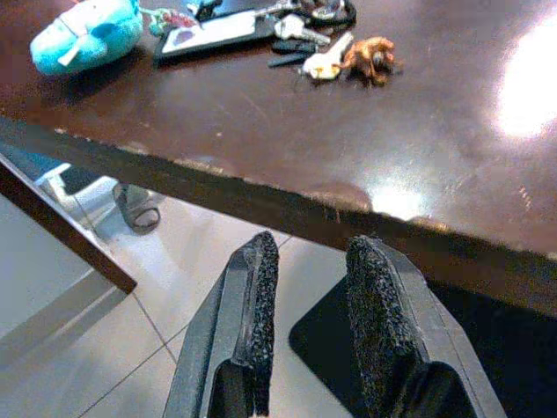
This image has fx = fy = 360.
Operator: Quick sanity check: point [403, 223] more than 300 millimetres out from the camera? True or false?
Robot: false
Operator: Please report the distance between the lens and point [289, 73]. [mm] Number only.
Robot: 233
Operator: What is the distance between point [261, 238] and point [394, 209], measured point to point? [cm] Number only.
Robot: 7.4
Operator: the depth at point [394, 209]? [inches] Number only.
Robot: 5.9
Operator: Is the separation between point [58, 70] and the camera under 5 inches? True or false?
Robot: false
